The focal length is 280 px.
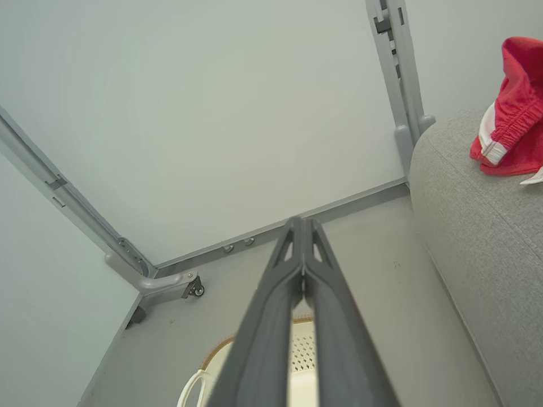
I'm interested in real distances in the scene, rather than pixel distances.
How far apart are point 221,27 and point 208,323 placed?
74.3cm

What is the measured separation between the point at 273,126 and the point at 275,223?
0.311 metres

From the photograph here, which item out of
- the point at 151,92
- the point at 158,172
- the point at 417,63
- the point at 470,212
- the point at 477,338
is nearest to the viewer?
the point at 470,212

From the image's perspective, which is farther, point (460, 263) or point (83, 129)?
point (83, 129)

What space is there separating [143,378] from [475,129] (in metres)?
0.912

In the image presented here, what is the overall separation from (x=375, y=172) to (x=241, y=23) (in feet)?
1.639

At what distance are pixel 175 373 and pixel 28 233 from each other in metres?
0.487

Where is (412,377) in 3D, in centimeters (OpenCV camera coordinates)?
(23.7, 29.4, 44.4)

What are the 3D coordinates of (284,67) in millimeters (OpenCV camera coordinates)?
(30, -319, 647)

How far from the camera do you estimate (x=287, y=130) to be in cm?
72.5

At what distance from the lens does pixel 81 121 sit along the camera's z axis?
0.752 m

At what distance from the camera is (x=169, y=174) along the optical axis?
0.822 m

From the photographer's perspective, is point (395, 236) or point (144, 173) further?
point (144, 173)

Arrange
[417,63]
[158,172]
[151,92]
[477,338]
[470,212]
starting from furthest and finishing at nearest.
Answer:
[158,172] > [151,92] > [417,63] > [477,338] > [470,212]

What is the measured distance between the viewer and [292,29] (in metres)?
0.604

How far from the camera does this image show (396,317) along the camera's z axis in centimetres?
53.9

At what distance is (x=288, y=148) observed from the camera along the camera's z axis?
0.752 metres

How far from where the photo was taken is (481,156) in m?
0.271

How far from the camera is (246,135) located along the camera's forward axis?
2.435 ft

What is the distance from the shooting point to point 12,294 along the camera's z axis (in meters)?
0.613

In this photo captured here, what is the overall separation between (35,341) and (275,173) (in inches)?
26.68

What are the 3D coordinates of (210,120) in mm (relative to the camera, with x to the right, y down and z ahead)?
(-156, -214, 728)

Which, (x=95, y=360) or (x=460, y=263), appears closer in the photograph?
(x=460, y=263)
